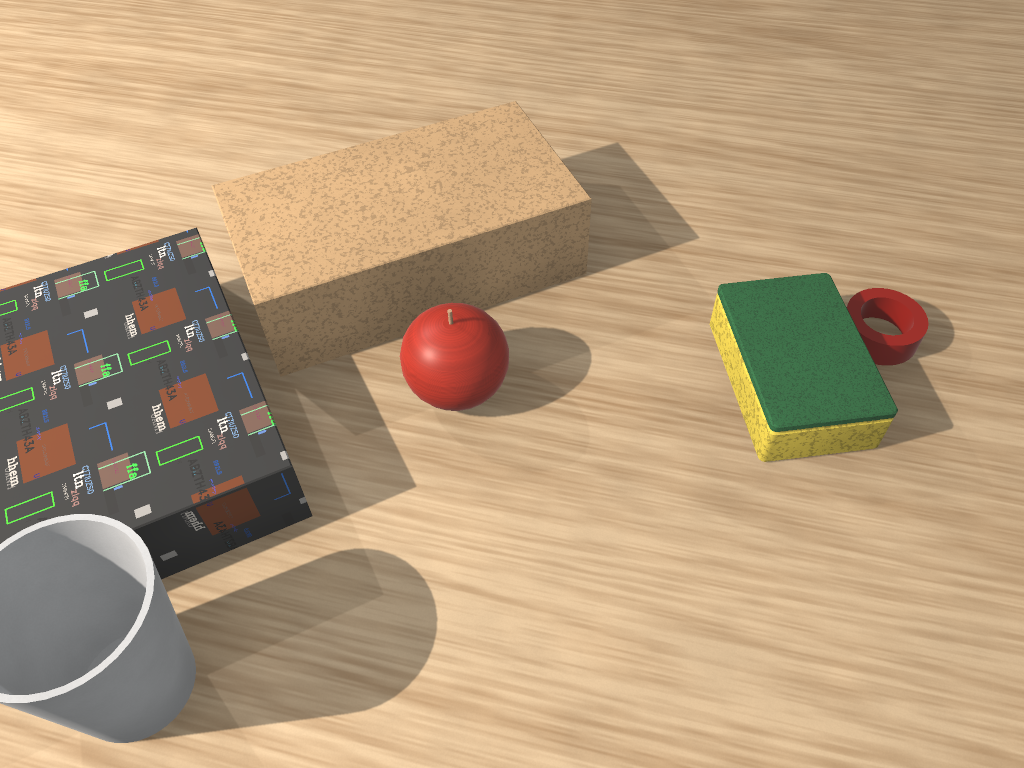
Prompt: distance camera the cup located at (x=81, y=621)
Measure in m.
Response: 0.413

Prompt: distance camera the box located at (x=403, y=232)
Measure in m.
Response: 0.524

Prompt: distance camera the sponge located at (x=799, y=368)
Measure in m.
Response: 0.492

